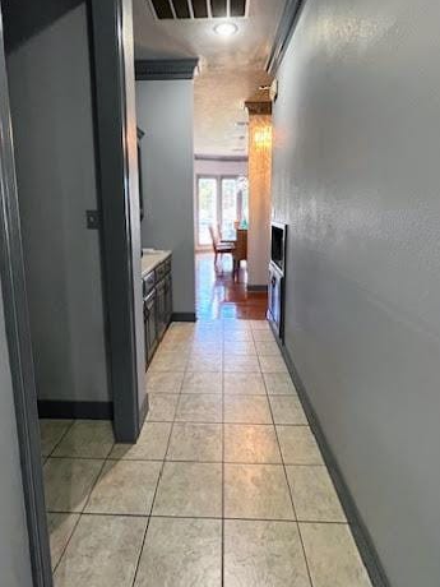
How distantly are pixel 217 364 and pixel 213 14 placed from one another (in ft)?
9.15

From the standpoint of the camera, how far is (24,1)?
1658 millimetres

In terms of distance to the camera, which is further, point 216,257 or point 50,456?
point 216,257

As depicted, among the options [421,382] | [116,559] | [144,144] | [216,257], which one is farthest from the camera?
[216,257]

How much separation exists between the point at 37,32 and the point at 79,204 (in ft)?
3.00

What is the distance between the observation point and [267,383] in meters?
2.78

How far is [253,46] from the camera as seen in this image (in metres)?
3.06

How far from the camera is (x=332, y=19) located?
5.22ft

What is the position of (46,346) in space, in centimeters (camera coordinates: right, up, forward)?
(-105, -31, 214)

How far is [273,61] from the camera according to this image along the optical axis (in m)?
3.24

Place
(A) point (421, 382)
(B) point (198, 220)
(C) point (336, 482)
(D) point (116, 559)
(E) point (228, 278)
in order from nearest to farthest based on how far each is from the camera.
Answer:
(A) point (421, 382) < (D) point (116, 559) < (C) point (336, 482) < (E) point (228, 278) < (B) point (198, 220)

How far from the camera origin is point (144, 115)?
3.55 meters

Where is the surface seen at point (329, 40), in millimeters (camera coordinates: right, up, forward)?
(547, 1268, 1645)

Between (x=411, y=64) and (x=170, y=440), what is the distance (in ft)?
6.76

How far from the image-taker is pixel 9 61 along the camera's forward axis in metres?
1.73

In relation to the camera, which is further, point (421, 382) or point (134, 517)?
point (134, 517)

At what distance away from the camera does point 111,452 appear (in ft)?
6.63

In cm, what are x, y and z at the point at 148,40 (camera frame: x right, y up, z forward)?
(-64, 225, 289)

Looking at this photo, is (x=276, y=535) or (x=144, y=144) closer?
(x=276, y=535)

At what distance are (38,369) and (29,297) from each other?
1.47ft

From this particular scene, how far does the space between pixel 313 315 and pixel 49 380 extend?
65.7 inches

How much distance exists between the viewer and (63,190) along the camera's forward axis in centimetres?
190

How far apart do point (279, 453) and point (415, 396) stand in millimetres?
1169
